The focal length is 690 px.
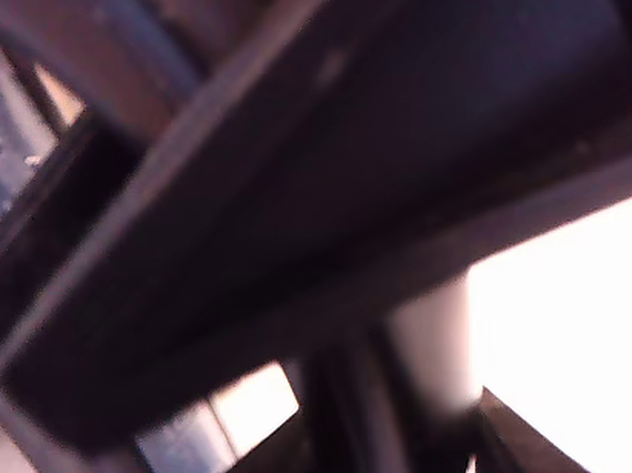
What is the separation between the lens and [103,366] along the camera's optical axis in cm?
6.5

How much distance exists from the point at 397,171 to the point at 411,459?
0.045m

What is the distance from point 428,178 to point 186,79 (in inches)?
0.88

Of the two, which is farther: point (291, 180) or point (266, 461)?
point (266, 461)

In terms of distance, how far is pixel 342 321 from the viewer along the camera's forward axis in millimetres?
67

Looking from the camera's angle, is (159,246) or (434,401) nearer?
(159,246)

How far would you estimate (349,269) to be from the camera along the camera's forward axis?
0.213 ft

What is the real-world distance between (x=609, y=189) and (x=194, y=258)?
40 millimetres

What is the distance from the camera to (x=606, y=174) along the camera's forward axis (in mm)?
64

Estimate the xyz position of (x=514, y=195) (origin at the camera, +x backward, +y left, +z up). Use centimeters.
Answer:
(-6.4, -1.9, 0.4)

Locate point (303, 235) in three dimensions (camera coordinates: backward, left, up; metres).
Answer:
(-0.062, 0.001, 0.000)

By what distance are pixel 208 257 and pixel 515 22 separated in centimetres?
3.5

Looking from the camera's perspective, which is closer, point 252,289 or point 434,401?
point 252,289

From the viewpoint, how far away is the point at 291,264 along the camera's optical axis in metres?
0.064

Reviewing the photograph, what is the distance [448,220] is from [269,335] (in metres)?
0.020

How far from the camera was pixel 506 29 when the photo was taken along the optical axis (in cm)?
6.2

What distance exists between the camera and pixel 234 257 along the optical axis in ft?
0.202

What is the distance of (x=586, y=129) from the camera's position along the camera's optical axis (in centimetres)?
6.5

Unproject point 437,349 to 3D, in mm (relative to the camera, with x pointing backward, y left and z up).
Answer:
(-86, -15, -14)

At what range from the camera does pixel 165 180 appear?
0.057 meters
